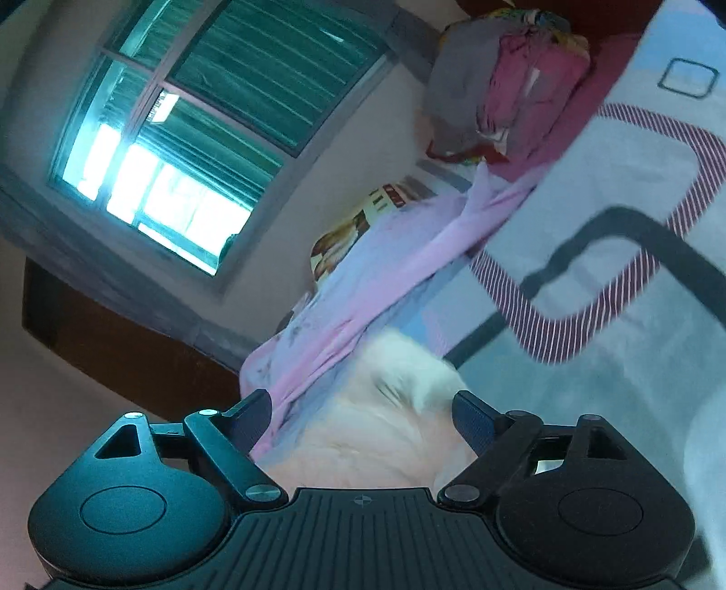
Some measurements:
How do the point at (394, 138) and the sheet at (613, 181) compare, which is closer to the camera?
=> That would be the sheet at (613, 181).
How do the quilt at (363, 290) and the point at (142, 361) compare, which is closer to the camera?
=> That would be the quilt at (363, 290).
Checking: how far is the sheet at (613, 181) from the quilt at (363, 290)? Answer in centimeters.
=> Approximately 41.4 cm.
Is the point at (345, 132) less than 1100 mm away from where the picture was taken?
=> no
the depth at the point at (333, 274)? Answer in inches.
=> About 27.9 in.
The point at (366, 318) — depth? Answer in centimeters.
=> 52.0 cm or so.
